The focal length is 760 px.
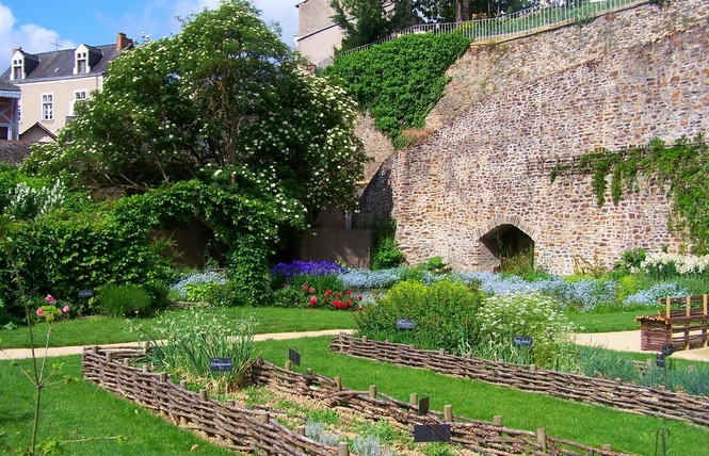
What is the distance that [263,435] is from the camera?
577cm

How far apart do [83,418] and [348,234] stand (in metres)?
17.7

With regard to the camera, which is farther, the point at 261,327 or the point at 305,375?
the point at 261,327

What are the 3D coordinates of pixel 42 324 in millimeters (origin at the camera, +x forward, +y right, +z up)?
(12719, -5197, -1605)

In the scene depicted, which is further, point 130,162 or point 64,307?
point 130,162

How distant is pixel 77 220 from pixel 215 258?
682cm

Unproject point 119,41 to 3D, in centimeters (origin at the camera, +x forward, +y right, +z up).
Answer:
(4219, -1294, 1033)

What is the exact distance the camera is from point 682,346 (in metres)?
11.3

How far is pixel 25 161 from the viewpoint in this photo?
22.6m

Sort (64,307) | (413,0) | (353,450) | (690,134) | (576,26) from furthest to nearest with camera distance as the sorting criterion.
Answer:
1. (413,0)
2. (576,26)
3. (690,134)
4. (64,307)
5. (353,450)

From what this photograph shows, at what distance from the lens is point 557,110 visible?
20.3 metres

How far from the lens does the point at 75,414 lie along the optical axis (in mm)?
7016

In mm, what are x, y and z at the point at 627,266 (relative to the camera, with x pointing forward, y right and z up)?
(18078, 6454, -920)

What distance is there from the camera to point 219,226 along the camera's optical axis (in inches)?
687

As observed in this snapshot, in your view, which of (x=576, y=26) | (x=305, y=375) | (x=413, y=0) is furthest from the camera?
(x=413, y=0)

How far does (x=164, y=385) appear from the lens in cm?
720

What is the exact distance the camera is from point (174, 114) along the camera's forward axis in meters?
21.0

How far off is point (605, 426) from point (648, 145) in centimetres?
1275

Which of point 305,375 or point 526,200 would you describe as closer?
point 305,375

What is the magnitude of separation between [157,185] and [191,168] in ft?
4.80

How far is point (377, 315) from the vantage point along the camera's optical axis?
10.8 m

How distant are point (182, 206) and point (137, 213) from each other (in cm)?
133

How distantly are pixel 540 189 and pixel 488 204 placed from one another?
181 cm
